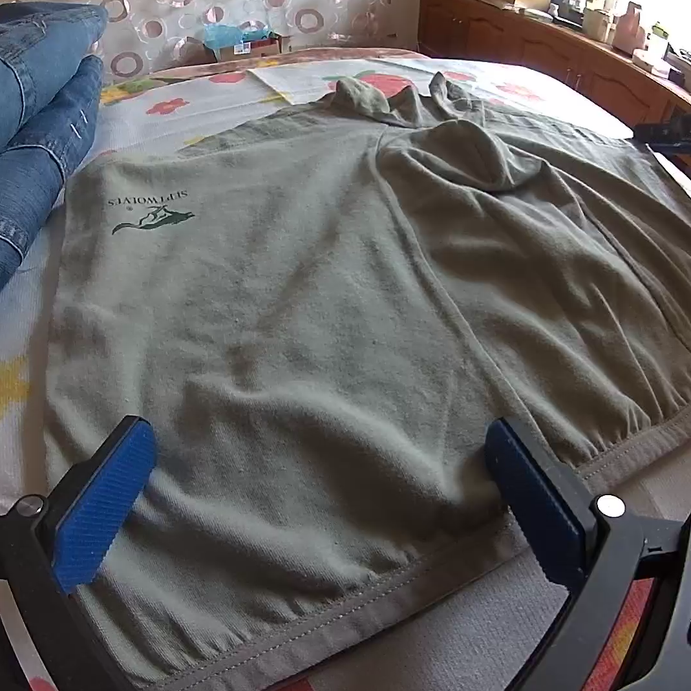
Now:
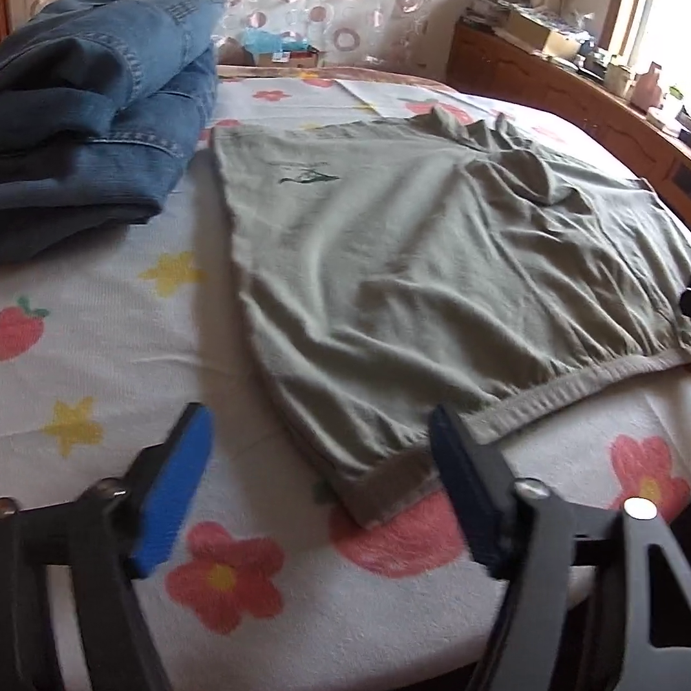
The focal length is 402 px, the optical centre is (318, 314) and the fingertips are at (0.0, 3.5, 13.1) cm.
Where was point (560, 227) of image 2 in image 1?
[531, 223]
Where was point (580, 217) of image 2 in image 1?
[555, 208]
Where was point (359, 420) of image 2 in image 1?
[146, 619]
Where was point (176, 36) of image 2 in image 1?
[2, 85]
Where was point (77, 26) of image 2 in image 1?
out of view
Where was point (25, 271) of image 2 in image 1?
out of view
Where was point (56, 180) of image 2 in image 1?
out of view
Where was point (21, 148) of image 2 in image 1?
out of view
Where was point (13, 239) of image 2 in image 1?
out of view
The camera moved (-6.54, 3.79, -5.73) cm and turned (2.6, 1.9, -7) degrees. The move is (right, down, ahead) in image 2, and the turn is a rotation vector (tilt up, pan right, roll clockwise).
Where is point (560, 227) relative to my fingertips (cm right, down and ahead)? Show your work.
Match in image 1: (531, 223)
Lens distortion: too large to triangulate
Depth by eye ≈ 22.4 cm
Right of the camera ≈ 15.9 cm
Down from the camera ≈ -5.7 cm
From the fingertips = (right, down, depth) − fingertips = (15.9, -5.7, 22.4) − (0.0, 3.5, 13.1) = (15.9, -9.2, 9.3) cm
Between the fingers? no
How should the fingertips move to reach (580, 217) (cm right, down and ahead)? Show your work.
Match in image 1: (555, 208)
Lens distortion: too large to triangulate
Depth by eye ≈ 23.9 cm
Right of the camera ≈ 19.0 cm
Down from the camera ≈ -7.0 cm
From the fingertips = (right, down, depth) − fingertips = (19.0, -7.0, 23.9) − (0.0, 3.5, 13.1) = (19.0, -10.5, 10.8) cm
Between the fingers? no
